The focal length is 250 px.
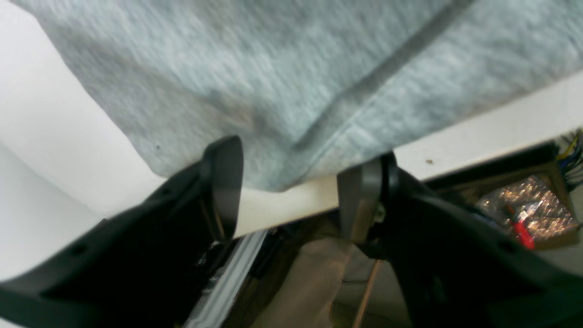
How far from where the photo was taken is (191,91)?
140 mm

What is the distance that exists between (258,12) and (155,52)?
66 millimetres

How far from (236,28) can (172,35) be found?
0.038m

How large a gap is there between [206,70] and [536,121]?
0.533 feet

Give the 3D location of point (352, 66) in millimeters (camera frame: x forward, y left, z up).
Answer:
(110, -25, 44)

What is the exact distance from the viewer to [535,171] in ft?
1.281

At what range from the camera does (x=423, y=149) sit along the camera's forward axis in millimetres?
140

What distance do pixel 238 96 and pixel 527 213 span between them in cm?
52.5

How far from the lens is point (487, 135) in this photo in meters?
0.122

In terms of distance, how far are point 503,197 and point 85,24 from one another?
1.876 feet

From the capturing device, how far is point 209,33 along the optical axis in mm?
126

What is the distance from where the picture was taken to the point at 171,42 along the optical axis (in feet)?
0.437

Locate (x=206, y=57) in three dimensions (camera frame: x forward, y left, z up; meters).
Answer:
(0.132, 0.048, 0.058)

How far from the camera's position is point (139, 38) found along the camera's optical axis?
13.6 cm

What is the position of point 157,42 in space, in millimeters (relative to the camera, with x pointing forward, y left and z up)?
(135, 76, 68)

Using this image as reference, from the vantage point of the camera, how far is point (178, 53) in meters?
0.134

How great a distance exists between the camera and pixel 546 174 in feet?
1.264
